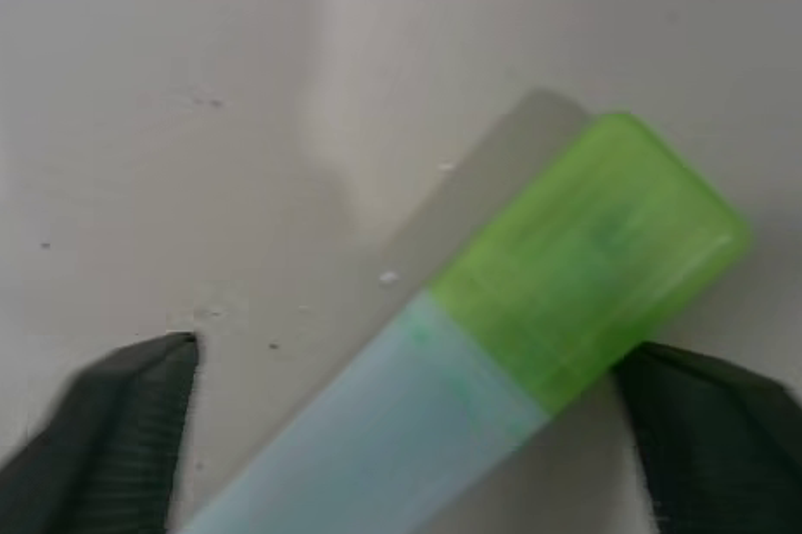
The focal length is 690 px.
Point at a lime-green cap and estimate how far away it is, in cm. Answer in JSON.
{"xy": [619, 234], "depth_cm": 8.3}
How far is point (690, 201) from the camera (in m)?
0.081
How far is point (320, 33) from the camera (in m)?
0.106
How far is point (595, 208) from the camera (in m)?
0.084
